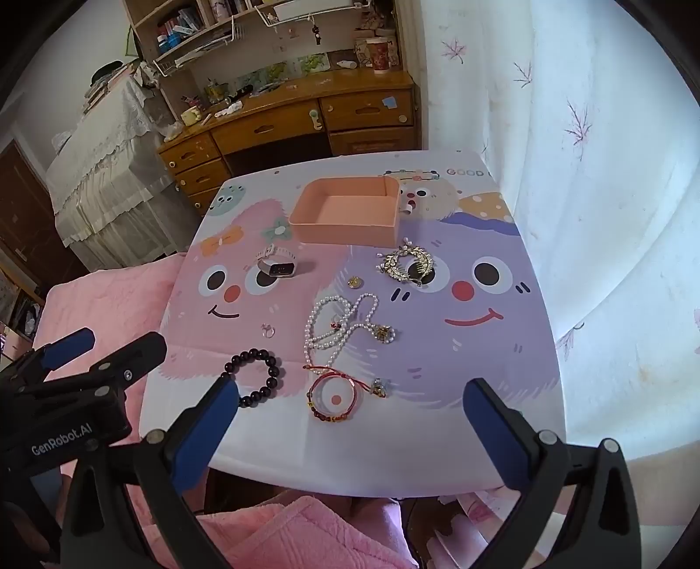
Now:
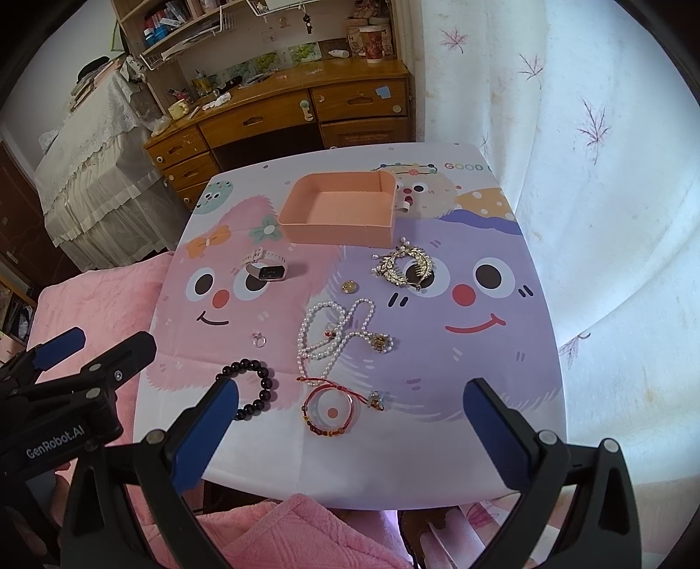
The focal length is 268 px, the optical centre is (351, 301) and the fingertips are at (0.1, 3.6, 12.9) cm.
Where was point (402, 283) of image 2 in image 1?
[404, 279]
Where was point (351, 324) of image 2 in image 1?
[356, 316]
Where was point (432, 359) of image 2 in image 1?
[432, 350]
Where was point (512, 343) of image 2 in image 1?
[510, 336]
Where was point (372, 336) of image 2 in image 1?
[375, 327]
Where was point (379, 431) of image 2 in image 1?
[380, 418]
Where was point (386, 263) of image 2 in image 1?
[389, 261]
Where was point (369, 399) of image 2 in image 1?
[371, 386]
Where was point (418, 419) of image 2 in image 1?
[419, 405]
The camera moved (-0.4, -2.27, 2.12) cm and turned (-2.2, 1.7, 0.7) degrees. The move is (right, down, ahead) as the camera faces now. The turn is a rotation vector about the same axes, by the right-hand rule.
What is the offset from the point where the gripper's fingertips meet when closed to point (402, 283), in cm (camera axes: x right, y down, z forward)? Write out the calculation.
In image 1: (404, 279)
Lens distortion: small
Without the rotation = (404, 279) rotated by (2.2, -1.7, -0.7) degrees = (396, 268)
Parallax in y = 268 - 283 = -15 px
Pixels from centre = 268 - 301 = -33 px
Depth = (focal length * move down - pixels from centre * move ahead) / parallax = (268 * (-2.27) - (-33) * 2.12) / (-15) = (-608.36 - (-69.96)) / (-15) = -538.4 / (-15) = 35.9 cm
Right of the camera = (x - centre x) * depth / focal length = (402 - 351) * 35.9 / 268 = 6.8 cm
Down from the camera = (y - centre y) * depth / focal length = (283 - 301) * 35.9 / 268 = -2.4 cm
Offset = (right, down, depth) - fingertips = (6.8, -2.4, 35.9) - (0.1, 3.6, 12.9) = (6.7, -6.0, 23.0) cm
Would the fingertips close on that exact spot? no
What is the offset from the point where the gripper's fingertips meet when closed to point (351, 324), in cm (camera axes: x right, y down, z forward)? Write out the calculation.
In image 1: (356, 316)
Lens distortion: small
Without the rotation = (356, 316) rotated by (2.2, -1.7, -0.7) degrees = (348, 306)
Parallax in y = 306 - 324 = -18 px
Pixels from centre = 306 - 301 = 5 px
Depth = (focal length * move down - pixels from centre * move ahead) / parallax = (268 * (-2.27) - 5 * 2.12) / (-18) = (-608.36 - 10.6) / (-18) = -618.96 / (-18) = 34.4 cm
Right of the camera = (x - centre x) * depth / focal length = (351 - 351) * 34.4 / 268 = 0.0 cm
Down from the camera = (y - centre y) * depth / focal length = (324 - 301) * 34.4 / 268 = 3.0 cm
Offset = (right, down, depth) - fingertips = (0.0, 3.0, 34.4) - (0.1, 3.6, 12.9) = (-0.1, -0.6, 21.5) cm
Would the fingertips close on that exact spot? no
